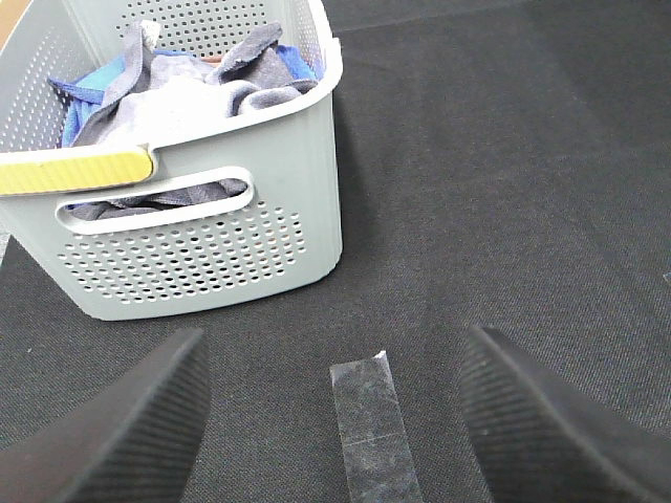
[request] Tell me how far into the scene the surface at (631, 402) sits, measured from the camera.
[reply] The range from the camera to the surface at (631, 402) is 0.350 metres.
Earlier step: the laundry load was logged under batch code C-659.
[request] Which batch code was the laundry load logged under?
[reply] The laundry load was logged under batch code C-659.
[request] between the blue cloth located at (79, 105) and the towel located at (179, 105) which is further from camera
[reply] Seen from the camera, of the blue cloth located at (79, 105) and the towel located at (179, 105) the further one is the blue cloth.
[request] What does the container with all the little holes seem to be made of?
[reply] Moulded plastic
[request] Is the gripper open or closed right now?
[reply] It looks open.
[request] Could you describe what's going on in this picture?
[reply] A pale grey basket with a yellow strip on its rim sits at the upper left, filled with crumpled grey, white and blue cloths. It rests on a black fabric-like surface with a strip of dark, shiny tape on it. Two blurry dark gripper fingers reach in from the bottom edge.
[request] Guess how far the mat located at (503, 157) is from the lens.
[reply] The mat located at (503, 157) has a depth from the camera of 0.519 metres.
[request] How far does the basket located at (211, 263) lie from the point of view of this shot?
[reply] From the lens, the basket located at (211, 263) is about 0.378 metres away.
